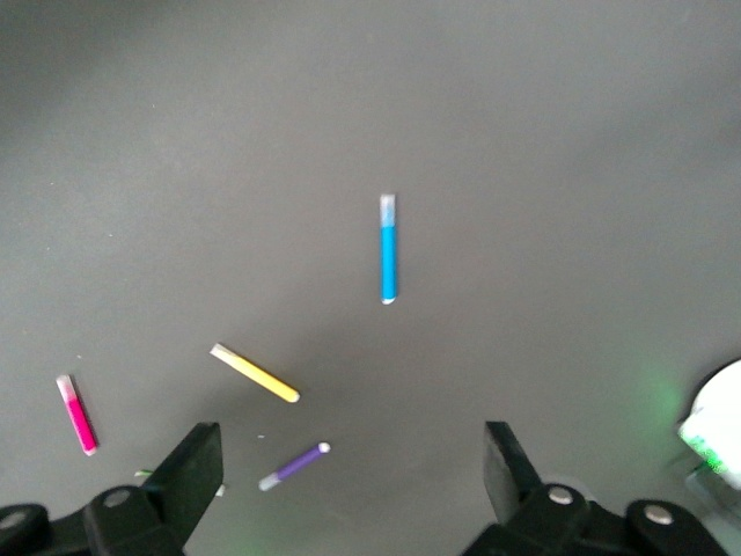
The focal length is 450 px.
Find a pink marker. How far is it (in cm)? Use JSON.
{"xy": [65, 385], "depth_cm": 61.6}
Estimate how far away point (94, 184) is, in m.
0.51
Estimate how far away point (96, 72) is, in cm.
46.0
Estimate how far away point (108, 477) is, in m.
0.68
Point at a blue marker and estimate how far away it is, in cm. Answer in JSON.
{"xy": [387, 199], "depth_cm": 50.7}
